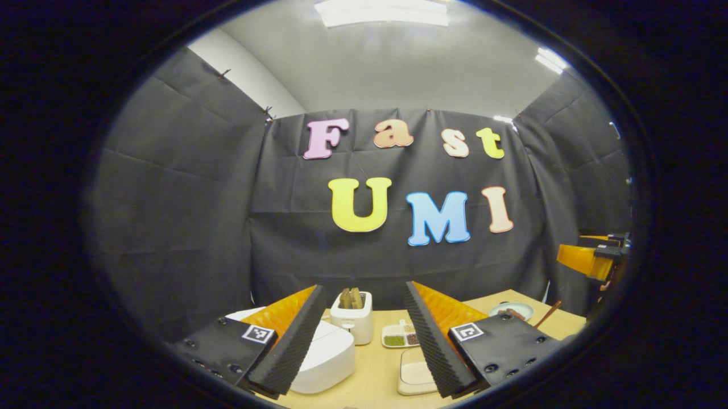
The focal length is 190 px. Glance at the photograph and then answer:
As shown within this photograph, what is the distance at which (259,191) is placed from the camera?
3.393 ft

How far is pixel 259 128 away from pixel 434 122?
1.253 m

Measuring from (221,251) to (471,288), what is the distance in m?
1.361

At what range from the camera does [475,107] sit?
1956 mm

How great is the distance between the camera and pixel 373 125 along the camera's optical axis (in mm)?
1084

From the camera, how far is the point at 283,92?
2001 mm

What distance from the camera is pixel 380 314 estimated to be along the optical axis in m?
0.717

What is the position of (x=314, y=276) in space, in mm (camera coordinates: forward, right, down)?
(887, -272, 426)

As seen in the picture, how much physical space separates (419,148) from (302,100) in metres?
2.502

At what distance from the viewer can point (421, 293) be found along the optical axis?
12.3 centimetres

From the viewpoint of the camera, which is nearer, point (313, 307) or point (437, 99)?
point (313, 307)

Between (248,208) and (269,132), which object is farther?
(269,132)

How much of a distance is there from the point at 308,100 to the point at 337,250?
109.45 inches

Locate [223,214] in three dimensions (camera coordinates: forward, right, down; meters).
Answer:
(0.784, -0.784, 0.048)

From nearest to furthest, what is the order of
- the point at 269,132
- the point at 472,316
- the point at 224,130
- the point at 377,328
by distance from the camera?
1. the point at 472,316
2. the point at 377,328
3. the point at 224,130
4. the point at 269,132

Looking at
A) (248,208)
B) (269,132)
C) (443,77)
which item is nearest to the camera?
(248,208)

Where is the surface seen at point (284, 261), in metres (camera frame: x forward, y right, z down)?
(0.913, -0.452, 0.348)

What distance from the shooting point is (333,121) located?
1120 millimetres

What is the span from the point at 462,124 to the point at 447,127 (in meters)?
0.153

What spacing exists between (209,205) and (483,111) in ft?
11.039

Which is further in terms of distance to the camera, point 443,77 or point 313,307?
point 443,77

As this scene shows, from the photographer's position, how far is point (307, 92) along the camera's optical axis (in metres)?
2.189

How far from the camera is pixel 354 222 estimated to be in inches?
37.05
